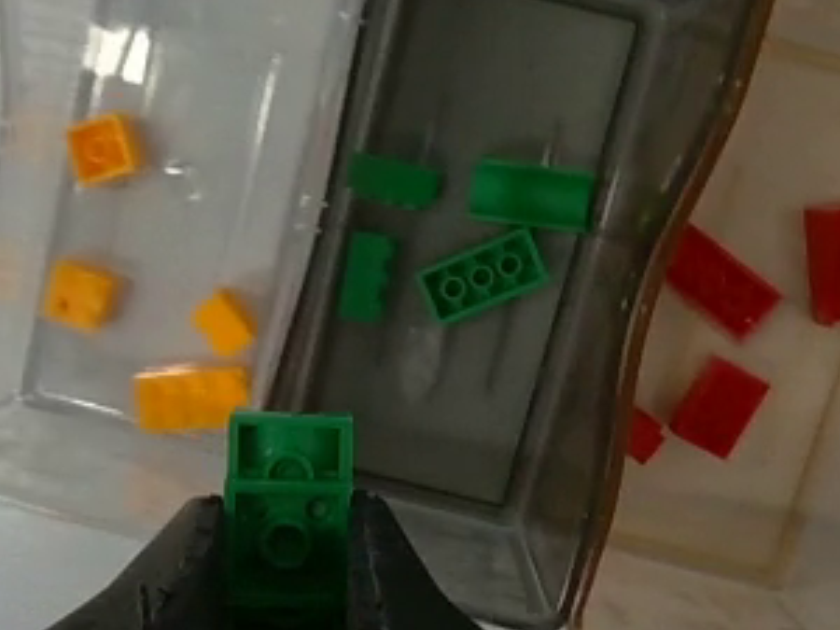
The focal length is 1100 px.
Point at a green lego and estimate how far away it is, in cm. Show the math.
Location: (499, 270)
Opposite edges: (425, 300), (539, 254)
Size in the image = √((539 - 425)² + (300 - 254)²) = 123 px
Actual size ≈ 3.3 cm
Distance from the camera = focal length · actual size / size in the image = 1100 · 3.3 / 123 = 29.5 cm
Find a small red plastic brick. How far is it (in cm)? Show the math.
Location: (723, 401)
Opposite edges: (696, 444), (741, 369)
Size in the image = √((741 - 696)² + (444 - 369)²) = 87 px
Actual size ≈ 2.3 cm
Distance from the camera = focal length · actual size / size in the image = 1100 · 2.3 / 87 = 29.1 cm
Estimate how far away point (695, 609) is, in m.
0.29
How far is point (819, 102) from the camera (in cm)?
29.1
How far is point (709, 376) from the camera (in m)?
0.30
